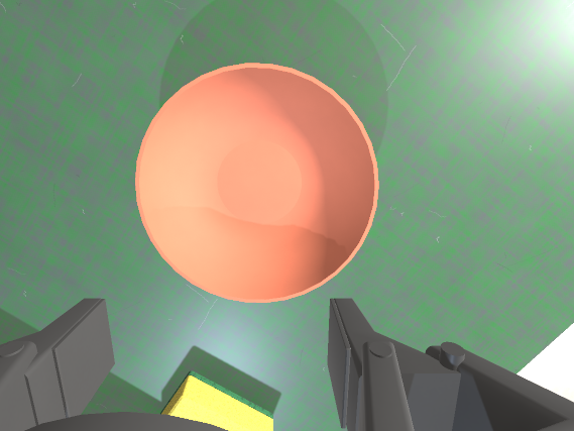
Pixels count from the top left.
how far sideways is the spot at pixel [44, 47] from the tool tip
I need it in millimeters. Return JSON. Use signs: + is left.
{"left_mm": 179}
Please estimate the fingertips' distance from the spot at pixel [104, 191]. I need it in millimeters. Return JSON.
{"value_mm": 256}
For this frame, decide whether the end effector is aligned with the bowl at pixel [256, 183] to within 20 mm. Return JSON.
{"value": true}
